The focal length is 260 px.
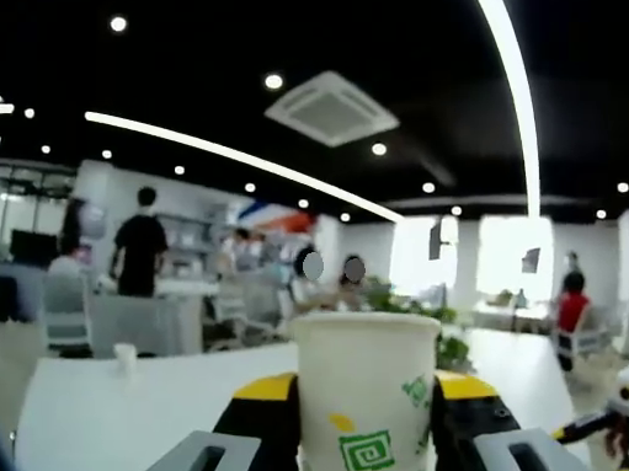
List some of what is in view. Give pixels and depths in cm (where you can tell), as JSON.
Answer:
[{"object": "white table", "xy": [111, 418]}, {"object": "upright paper cup", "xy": [366, 416], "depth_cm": 7.5}]

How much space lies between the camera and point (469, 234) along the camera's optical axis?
4959mm

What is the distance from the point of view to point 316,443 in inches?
3.09

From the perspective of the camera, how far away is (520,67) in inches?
41.06

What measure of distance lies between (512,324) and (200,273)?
5086mm

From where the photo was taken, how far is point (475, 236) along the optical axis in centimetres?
485.1

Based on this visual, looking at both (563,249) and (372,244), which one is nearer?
(563,249)

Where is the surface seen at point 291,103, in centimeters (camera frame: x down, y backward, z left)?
(-118.2, -215.1, 24.9)

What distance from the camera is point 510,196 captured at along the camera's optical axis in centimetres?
370.1

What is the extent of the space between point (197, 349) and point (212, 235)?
299.6 cm

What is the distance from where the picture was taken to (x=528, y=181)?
100.00 inches

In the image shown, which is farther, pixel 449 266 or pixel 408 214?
pixel 408 214

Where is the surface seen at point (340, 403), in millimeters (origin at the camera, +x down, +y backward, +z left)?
(59, -79, -7)

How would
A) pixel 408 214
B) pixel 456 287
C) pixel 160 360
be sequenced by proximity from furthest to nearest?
pixel 408 214 > pixel 456 287 > pixel 160 360

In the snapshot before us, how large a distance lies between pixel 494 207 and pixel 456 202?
42.34 inches

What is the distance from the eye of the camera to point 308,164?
4.481 metres

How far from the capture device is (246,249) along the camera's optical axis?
213.24 inches

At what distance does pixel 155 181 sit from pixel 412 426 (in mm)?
5301
